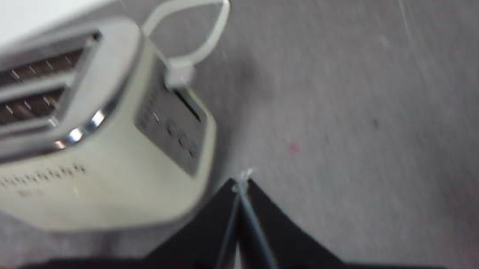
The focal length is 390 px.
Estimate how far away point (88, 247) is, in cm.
46.6
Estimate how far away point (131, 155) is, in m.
0.330
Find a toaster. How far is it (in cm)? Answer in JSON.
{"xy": [79, 140], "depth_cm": 30.1}
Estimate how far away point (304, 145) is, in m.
0.429
